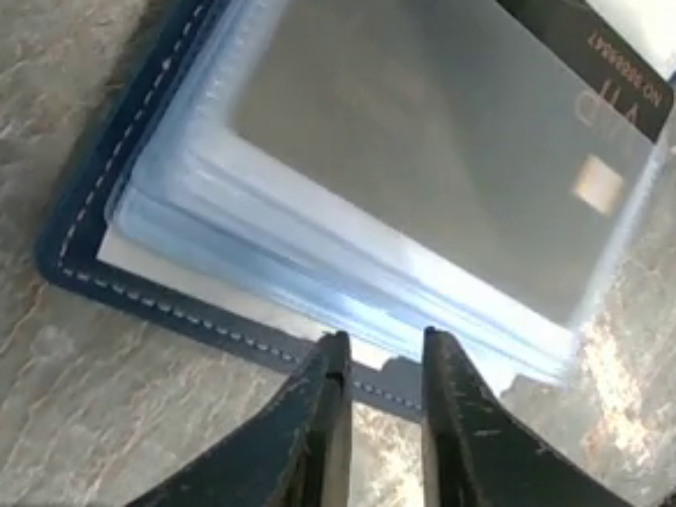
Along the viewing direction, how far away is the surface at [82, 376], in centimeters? 15.5 centimeters
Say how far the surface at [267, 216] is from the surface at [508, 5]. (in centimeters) 5.4 centimeters
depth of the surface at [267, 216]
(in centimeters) 14.2 centimeters
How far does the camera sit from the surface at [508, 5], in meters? 0.151 meters
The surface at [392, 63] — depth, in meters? 0.141 meters
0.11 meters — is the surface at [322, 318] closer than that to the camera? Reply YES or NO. NO
